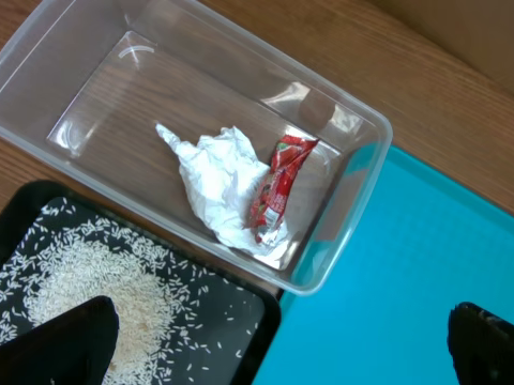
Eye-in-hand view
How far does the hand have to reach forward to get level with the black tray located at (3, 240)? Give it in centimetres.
Around 20.2 centimeters to go.

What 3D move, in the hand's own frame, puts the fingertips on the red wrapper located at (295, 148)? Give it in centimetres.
In the end effector's own frame, reaching the red wrapper located at (295, 148) takes a move of 1.0 centimeters to the right, 5.5 centimeters down and 30.5 centimeters forward.

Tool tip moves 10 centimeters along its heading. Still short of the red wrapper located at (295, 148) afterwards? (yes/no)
Yes.

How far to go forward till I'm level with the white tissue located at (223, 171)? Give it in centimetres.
Estimated 25.0 centimeters.

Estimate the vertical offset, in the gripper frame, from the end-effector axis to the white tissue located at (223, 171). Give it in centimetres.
The TCP, moving up or down in the gripper's own frame to center on the white tissue located at (223, 171), needs to go 6.0 centimeters down.

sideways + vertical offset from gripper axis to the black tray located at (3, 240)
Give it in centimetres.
To line the gripper up with the black tray located at (3, 240) in its own frame, it should move 26.7 centimeters to the left and 11.1 centimeters down.

